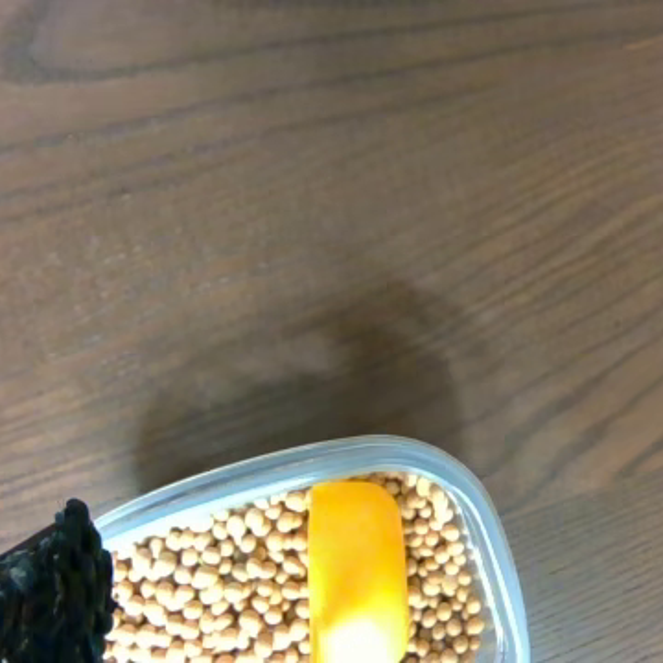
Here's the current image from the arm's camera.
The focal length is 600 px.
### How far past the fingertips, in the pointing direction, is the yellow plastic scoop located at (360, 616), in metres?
Roughly 0.057 m ahead of the tips.

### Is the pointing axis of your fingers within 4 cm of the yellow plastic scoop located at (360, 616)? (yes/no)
no

